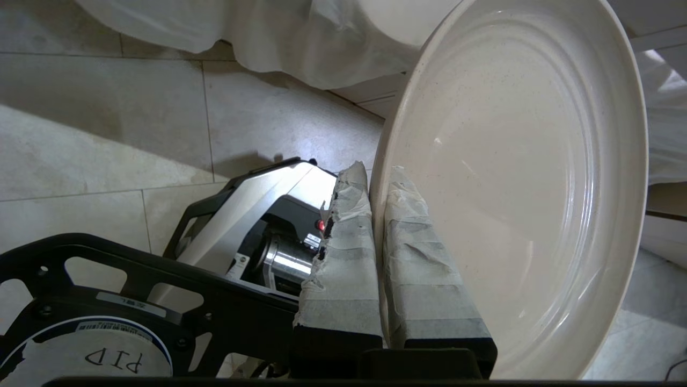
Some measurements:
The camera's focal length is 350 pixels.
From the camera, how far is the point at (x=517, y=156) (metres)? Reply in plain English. It's roughly 0.187 m from the lens.
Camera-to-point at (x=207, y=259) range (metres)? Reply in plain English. 0.774 m from the camera.
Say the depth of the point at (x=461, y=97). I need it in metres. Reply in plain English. Somewhere near 0.168 m.
